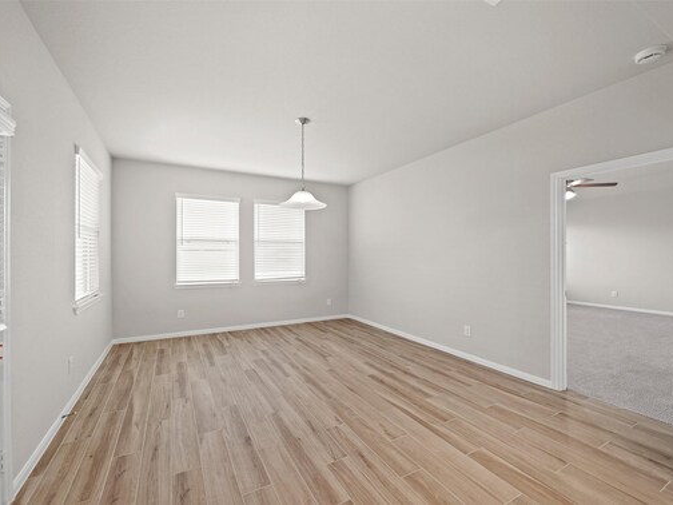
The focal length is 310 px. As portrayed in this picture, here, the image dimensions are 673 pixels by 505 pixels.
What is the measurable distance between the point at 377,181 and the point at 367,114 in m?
2.48

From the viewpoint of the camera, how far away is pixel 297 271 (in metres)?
5.91

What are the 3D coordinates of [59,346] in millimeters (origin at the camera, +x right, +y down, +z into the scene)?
(-2152, 730, 2238)

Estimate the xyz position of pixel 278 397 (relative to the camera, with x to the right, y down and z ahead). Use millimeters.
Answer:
(-557, 1353, 2842)

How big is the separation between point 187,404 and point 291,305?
126 inches

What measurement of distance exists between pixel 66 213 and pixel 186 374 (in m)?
1.98

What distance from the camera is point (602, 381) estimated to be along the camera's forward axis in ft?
11.2

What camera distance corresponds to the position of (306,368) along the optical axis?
11.7 ft

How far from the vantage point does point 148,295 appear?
181 inches

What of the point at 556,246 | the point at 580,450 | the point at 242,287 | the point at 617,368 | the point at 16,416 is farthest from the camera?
the point at 242,287

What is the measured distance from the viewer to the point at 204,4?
1.74 meters

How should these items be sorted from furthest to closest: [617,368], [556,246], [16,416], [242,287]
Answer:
[242,287] > [617,368] > [556,246] > [16,416]

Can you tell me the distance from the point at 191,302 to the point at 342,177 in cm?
342

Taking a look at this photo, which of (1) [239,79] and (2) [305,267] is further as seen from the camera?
(2) [305,267]

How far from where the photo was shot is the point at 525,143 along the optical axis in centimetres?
343

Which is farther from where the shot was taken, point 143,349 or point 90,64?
point 143,349

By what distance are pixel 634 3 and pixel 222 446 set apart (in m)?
3.34

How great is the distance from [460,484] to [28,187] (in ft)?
10.3

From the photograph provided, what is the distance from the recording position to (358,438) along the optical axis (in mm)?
2248

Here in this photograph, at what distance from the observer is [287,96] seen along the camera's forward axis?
279 cm

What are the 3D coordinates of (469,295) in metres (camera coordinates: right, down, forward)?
(1.66, 0.55, 4.05)

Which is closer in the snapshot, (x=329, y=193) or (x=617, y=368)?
(x=617, y=368)

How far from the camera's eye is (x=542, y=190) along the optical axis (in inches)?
130
